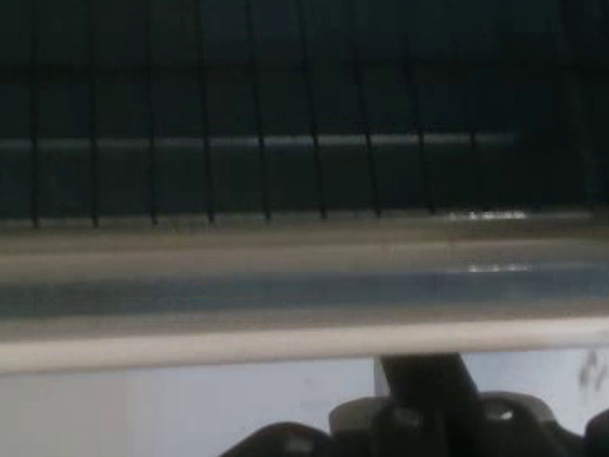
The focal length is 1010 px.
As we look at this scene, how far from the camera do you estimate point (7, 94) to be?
0.432 metres

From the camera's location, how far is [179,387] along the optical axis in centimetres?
41.5

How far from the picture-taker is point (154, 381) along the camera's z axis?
0.414m

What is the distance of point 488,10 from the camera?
494mm

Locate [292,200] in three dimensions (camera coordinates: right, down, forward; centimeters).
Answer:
(-0.5, -1.2, 43.9)

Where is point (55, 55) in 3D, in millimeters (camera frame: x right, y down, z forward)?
(-111, -77, 444)

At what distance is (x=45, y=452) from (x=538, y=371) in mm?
211

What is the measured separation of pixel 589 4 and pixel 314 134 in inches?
5.67

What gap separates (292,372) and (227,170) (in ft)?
0.301

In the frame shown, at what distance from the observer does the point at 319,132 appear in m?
0.454

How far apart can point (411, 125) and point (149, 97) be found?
0.119m

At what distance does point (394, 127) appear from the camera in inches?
18.17

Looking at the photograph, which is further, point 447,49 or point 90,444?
point 447,49

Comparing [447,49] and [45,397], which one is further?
[447,49]

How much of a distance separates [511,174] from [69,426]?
0.222 m

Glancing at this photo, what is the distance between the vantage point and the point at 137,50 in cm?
45.3

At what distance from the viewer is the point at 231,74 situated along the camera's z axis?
45.8 cm

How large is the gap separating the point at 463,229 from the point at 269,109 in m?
0.102

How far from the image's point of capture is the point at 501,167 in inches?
18.16

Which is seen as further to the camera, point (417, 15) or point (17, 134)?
point (417, 15)

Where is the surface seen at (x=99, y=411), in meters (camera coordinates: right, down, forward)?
(-0.083, 0.074, 0.405)
